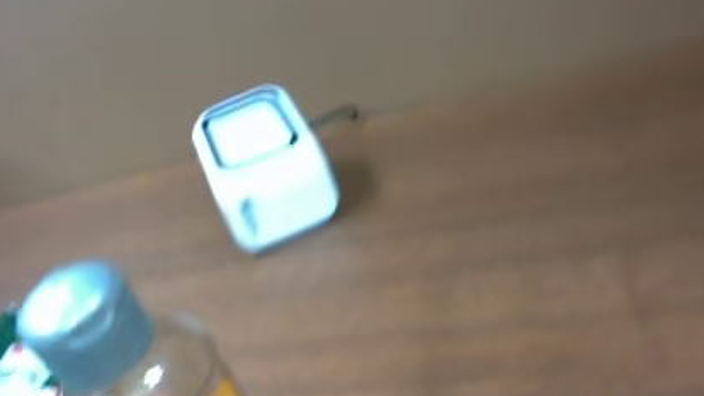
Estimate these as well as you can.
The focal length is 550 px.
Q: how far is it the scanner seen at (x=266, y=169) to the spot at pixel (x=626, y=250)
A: 25.5 centimeters.
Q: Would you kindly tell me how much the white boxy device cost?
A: I'm sorry, but I can't tell its price from the photo.
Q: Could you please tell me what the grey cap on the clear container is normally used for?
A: It is normally used to close the container and keep its contents from spilling.
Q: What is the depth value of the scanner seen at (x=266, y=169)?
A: 43.1 centimeters.
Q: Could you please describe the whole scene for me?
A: A white, boxy device with rounded corners and a dark cord sits on a brown wood-look surface, near a plain beige-grey background. In the lower left corner there is part of a clear container with a grey cap, with something green and white beside it at the edge. The picture is rather blurry, and much of the surface on the right is empty.
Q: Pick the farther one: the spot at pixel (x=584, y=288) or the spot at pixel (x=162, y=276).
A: The spot at pixel (x=162, y=276).
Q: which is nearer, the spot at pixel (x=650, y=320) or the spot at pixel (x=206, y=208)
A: The spot at pixel (x=650, y=320).
